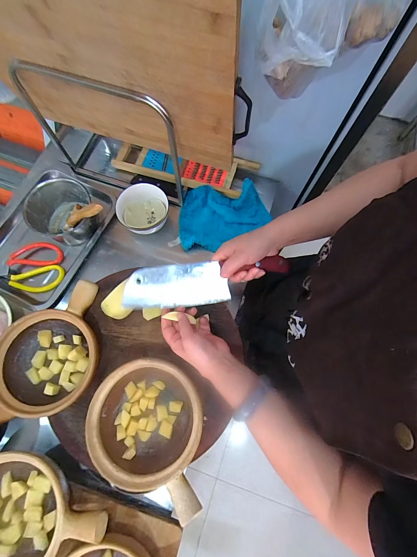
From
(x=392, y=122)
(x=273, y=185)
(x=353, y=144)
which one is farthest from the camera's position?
(x=392, y=122)

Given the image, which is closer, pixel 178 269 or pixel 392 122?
pixel 178 269

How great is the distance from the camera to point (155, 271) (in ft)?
1.40

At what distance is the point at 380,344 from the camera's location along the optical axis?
0.18 meters

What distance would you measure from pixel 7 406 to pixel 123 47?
0.53m

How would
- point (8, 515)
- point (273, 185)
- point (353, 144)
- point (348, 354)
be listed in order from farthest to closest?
point (273, 185) → point (353, 144) → point (8, 515) → point (348, 354)

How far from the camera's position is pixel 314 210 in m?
0.39

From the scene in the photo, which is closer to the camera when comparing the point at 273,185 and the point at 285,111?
the point at 285,111

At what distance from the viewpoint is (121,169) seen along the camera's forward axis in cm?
63.2

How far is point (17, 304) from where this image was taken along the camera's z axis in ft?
1.76

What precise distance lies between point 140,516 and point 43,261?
0.52 metres

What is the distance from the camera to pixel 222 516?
1113 millimetres

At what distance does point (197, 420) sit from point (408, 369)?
321 mm

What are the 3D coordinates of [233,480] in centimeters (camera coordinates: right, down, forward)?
(11.4, 90.7, 115.8)

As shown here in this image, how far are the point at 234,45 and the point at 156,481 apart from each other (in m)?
0.55

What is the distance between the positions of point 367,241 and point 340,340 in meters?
0.10

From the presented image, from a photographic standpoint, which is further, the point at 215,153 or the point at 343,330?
the point at 215,153

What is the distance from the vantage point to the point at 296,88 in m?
0.36

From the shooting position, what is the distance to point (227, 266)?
0.41 meters

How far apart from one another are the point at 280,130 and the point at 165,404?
580 millimetres

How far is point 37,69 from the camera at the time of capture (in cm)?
39.3

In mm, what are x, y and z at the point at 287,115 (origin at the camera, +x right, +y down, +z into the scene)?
(153, -317, 499)

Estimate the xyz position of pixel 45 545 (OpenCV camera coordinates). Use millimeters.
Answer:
(-249, 406, 392)
